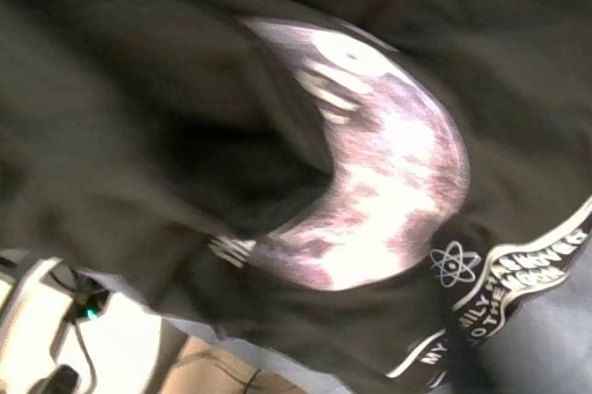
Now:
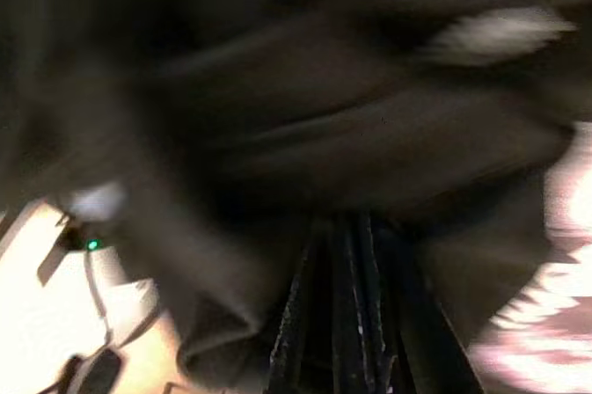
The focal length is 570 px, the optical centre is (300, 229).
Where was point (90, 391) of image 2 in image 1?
out of view
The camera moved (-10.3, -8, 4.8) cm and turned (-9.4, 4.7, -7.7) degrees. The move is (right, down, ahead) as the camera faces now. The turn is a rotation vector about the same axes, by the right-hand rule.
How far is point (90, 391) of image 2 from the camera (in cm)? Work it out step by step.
In image 1: out of view, so can't triangulate
Depth ≈ 40.2 cm
